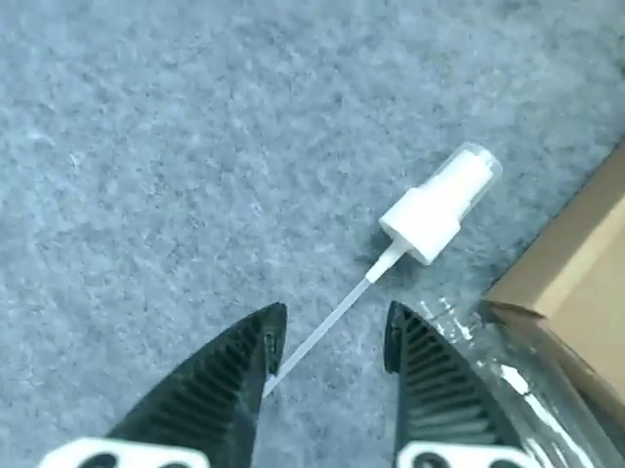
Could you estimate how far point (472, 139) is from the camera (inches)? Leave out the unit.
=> 6.4
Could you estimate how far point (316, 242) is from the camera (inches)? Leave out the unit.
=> 6.4
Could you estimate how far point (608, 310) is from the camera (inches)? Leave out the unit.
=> 6.0
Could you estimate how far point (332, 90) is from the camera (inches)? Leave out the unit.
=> 6.6
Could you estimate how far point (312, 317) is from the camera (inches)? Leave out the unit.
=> 6.3
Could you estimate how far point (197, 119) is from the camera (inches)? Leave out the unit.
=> 6.7
